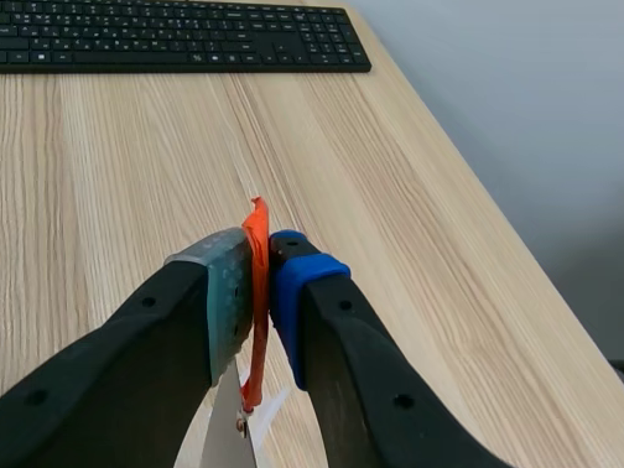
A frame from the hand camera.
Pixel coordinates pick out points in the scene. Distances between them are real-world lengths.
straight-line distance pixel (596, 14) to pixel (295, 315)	0.65 m
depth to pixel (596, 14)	0.58 m
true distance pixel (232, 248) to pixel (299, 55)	0.49 m
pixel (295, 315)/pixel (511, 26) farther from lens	pixel (511, 26)
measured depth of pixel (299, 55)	0.56 m
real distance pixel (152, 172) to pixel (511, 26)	0.49 m
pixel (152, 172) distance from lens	0.42 m
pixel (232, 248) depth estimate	0.11 m
